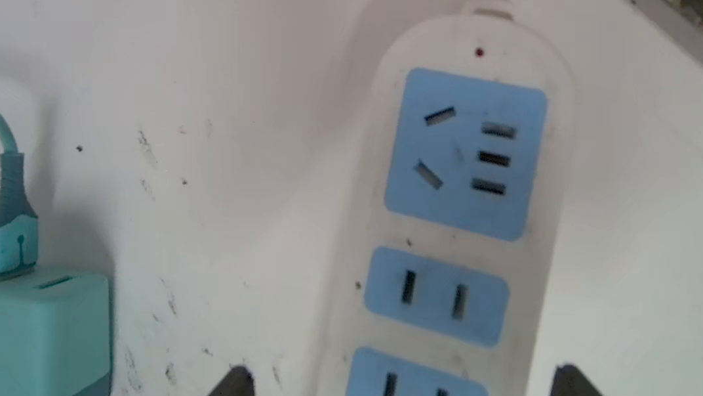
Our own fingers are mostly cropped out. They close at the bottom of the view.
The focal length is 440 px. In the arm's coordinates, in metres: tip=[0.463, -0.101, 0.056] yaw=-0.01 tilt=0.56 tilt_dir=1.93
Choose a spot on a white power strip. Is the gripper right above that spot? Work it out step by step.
White power strip: pixel (458, 226)
Spot straight below the gripper: (413, 358)
Offset right in the image ≈ 0.012 m
Offset up in the image ≈ 0.030 m
Image right, in the arm's axes = (cos(yaw), sin(yaw)) = (cos(-0.01), sin(-0.01)) = (1.000, -0.010)
Image up, in the arm's axes = (-sin(yaw), cos(yaw)) = (0.010, 1.000)
Move = offset right × image right + offset up × image up = 0.012 × (1.000, -0.010) + 0.030 × (0.010, 1.000) = (0.012, 0.030) m
New position = tip + move = (0.463, -0.101) + (0.012, 0.030) = (0.475, -0.071) m
Distance to move = √(0.012² + 0.030²) = 0.032 m
Lined up (within 0.02 m)? 0.032 ≥ 0.02, so no
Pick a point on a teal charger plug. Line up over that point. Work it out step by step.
Teal charger plug: pixel (25, 347)
Spot straight below the gripper: (413, 358)
Offset right in the image ≈ -0.120 m
Offset up in the image ≈ -0.007 m (as if seen from straight overhead; perspective puts the point's pixel above the landing spot)
Image right, in the arm's axes = (cos(yaw), sin(yaw)) = (cos(-0.01), sin(-0.01)) = (1.000, -0.010)
Image up, in the arm's axes = (-sin(yaw), cos(yaw)) = (0.010, 1.000)
Move = offset right × image right + offset up × image up = -0.120 × (1.000, -0.010) + (-0.007) × (0.010, 1.000) = (-0.120, -0.006) m
New position = tip + move = (0.463, -0.101) + (-0.120, -0.006) = (0.343, -0.107) m
Distance to move = √((-0.120)² + (-0.006)²) = 0.120 m
Lined up already (within 0.02 m)? 0.120 ≥ 0.02, so no
